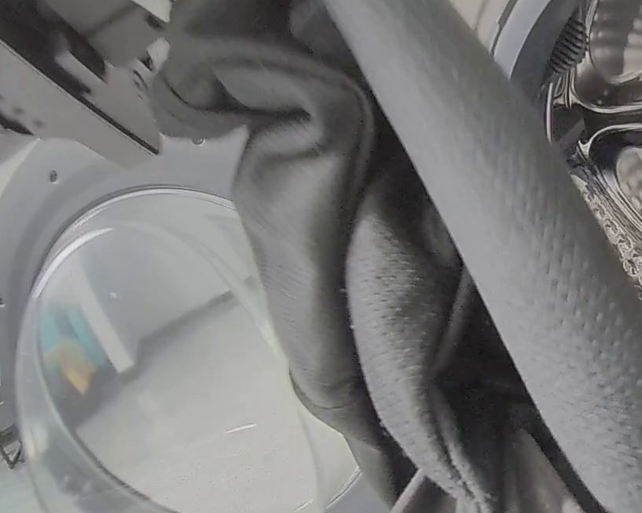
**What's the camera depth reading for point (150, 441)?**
35.6 centimetres

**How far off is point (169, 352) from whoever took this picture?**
33.1 centimetres

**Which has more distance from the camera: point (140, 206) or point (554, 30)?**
Point (140, 206)

